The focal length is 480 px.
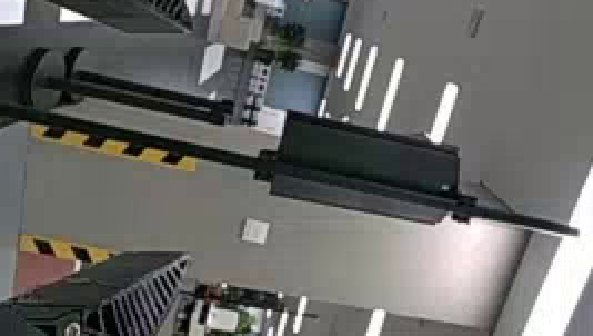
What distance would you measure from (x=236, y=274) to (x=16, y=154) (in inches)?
45.31

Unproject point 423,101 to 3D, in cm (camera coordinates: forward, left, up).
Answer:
(483.2, -131.3, 69.1)

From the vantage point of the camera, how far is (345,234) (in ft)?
8.28

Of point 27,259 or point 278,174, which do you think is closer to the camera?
point 278,174

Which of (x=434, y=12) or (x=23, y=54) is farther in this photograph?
(x=434, y=12)

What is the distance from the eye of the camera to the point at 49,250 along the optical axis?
2.54 metres

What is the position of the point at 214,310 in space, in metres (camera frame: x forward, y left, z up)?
(8.639, 1.375, -2.438)

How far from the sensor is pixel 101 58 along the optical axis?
298.4cm

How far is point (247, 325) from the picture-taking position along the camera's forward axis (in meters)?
8.82

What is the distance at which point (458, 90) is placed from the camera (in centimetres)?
396.0

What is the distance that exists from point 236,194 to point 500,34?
2308 mm

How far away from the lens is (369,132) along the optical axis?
1793 millimetres

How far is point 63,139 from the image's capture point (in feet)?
7.81

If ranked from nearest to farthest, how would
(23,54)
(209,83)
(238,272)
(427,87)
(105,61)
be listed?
1. (23,54)
2. (238,272)
3. (105,61)
4. (427,87)
5. (209,83)

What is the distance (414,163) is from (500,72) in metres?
1.90

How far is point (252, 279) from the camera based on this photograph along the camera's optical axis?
2.59m

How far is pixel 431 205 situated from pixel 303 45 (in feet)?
25.70

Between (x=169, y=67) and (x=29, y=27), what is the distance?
2.45 m

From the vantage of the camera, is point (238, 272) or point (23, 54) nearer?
point (23, 54)

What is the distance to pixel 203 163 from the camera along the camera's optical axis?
2.42 metres

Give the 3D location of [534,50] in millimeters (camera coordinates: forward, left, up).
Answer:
(2856, -1508, 748)

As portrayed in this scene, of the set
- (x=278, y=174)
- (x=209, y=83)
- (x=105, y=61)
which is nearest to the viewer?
(x=278, y=174)

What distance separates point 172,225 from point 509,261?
5.952 feet
